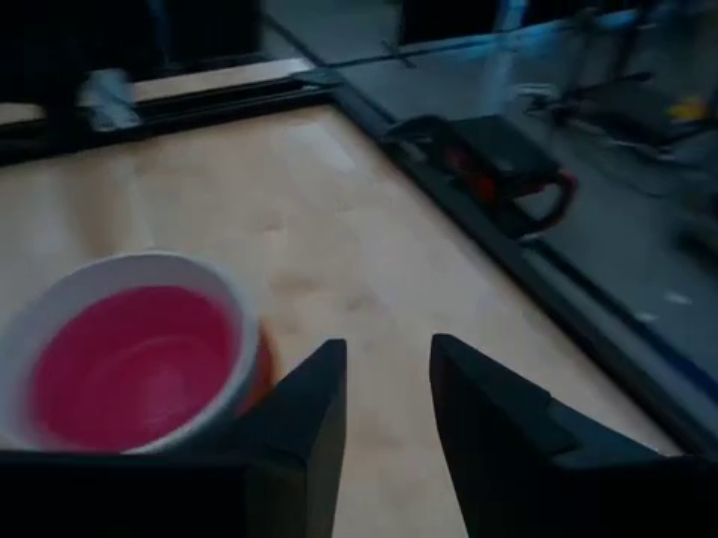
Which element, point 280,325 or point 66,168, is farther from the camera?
point 66,168

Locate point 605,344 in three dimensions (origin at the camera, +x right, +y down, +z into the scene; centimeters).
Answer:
(20.3, 6.3, 40.9)

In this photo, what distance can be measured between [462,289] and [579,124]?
266.0 centimetres

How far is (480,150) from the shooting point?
1672 mm

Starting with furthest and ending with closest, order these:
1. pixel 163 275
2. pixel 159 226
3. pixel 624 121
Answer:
pixel 624 121, pixel 159 226, pixel 163 275

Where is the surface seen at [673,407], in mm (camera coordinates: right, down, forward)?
(234, 103, 369)

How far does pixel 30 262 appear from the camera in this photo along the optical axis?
1.544ft

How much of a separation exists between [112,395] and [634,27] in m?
3.636

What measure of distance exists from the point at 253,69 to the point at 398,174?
0.383 meters

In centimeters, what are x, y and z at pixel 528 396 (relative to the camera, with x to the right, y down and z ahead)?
(2.5, 1.9, 7.4)

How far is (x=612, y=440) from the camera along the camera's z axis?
6.2 centimetres

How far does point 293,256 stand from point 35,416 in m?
0.279

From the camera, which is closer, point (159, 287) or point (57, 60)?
point (159, 287)

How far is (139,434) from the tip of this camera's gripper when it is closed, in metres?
0.251

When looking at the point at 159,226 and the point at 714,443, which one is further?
the point at 159,226

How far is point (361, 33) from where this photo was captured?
12.036 ft

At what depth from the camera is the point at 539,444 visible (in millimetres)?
60

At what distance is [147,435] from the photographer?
297mm

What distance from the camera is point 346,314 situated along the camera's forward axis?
44.3cm

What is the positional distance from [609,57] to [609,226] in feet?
6.678

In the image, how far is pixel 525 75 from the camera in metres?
3.265

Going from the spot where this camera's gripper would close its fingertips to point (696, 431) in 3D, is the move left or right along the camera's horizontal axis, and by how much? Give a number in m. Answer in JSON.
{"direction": "right", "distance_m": 0.236}

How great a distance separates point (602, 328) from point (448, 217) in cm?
20.3

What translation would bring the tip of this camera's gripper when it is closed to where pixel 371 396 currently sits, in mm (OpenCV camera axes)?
(4, 80, 271)

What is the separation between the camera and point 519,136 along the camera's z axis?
1755 millimetres

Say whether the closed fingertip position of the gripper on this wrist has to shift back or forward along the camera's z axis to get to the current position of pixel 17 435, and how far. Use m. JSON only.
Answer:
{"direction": "forward", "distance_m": 0.123}

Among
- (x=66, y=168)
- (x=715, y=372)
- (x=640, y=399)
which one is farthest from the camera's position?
(x=715, y=372)
